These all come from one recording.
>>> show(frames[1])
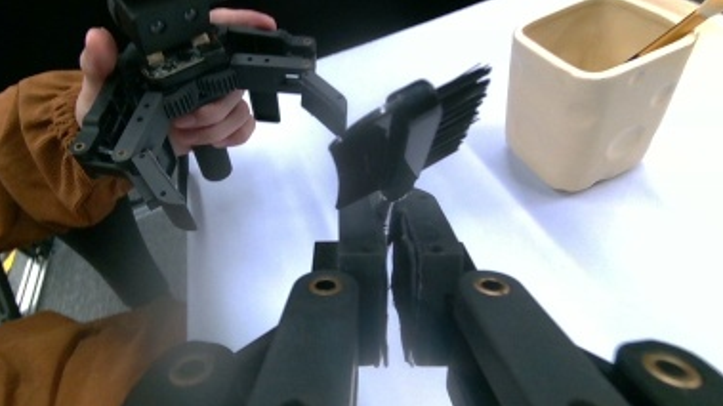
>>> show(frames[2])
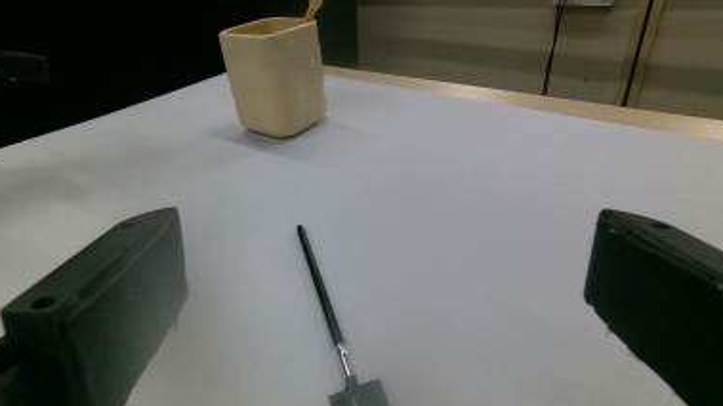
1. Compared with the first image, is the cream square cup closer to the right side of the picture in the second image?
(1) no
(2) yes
(1)
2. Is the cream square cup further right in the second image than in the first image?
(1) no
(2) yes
(1)
